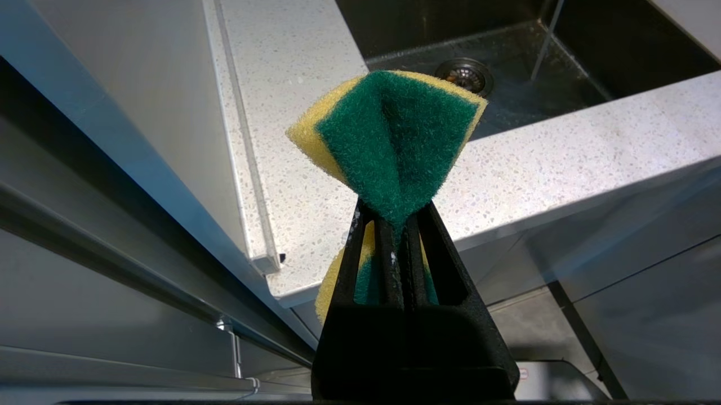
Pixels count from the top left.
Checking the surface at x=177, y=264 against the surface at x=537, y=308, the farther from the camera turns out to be the surface at x=537, y=308.
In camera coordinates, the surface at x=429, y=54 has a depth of 767 mm.
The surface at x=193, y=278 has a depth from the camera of 267 mm.
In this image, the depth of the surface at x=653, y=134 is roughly 390 mm.
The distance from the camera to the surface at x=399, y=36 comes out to 713 mm.
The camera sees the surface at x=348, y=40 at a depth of 471 mm.
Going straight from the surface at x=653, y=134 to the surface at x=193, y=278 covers 472 mm.
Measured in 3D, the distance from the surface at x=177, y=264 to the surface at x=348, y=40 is 356 mm.
